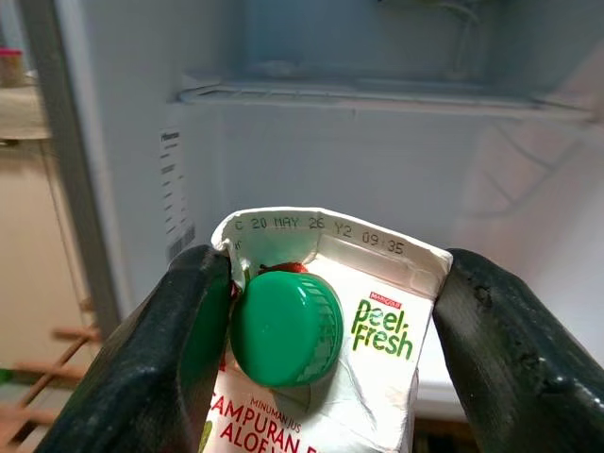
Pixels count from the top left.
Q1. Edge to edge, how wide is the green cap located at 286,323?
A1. 2.7 cm wide.

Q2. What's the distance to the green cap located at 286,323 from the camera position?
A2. Estimated at 8.4 cm.

